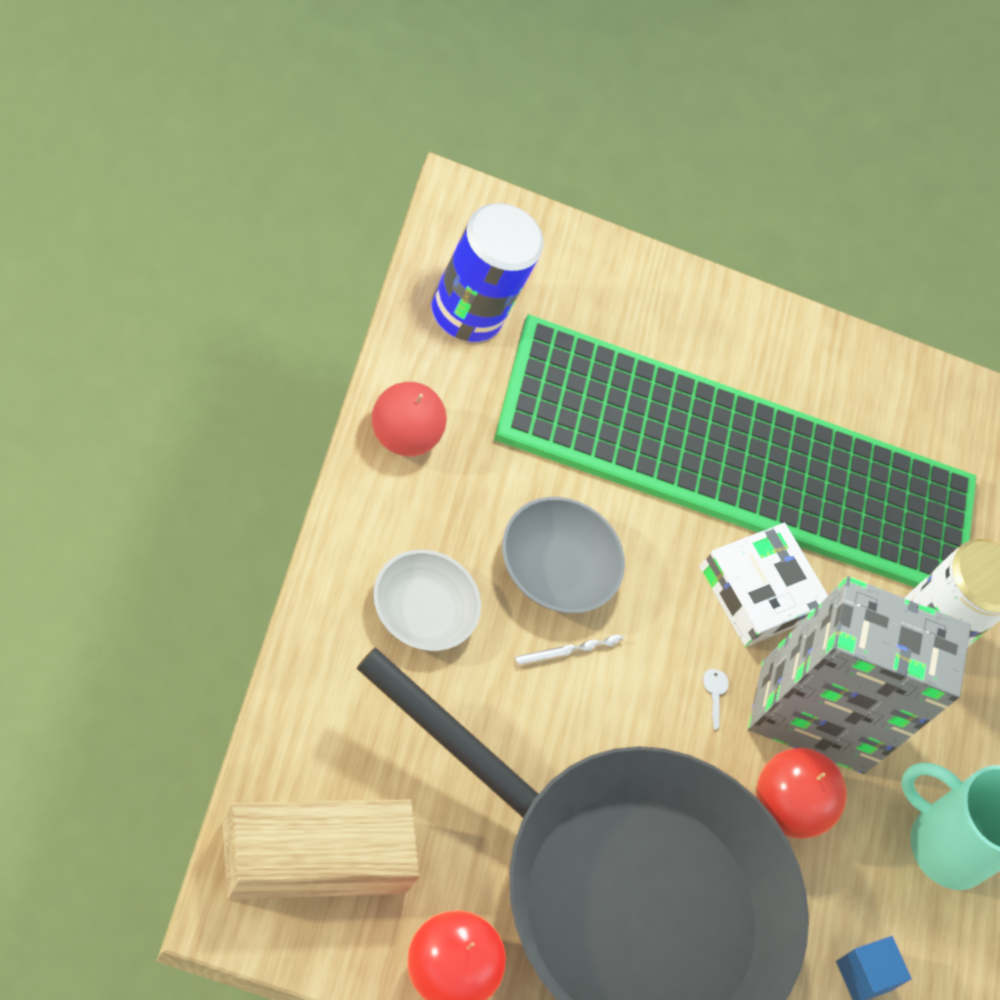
[request] For this image, determine the depth of the mug @ x=952, y=828. Answer in m. A rough figure will do.
[reply] approx. 1.7 m
[request] Report the depth value at the box @ x=763, y=584. Answer in m. A rough figure will do.
[reply] approx. 1.8 m
[request] What distance is the keyboard @ x=732, y=454 from the camera at? Answer in m. A rough figure will do.
[reply] approx. 1.8 m
[request] Who's farther from the camera here, the spot at pixel x=398, y=614 or the spot at pixel x=547, y=188?
[reply] the spot at pixel x=547, y=188
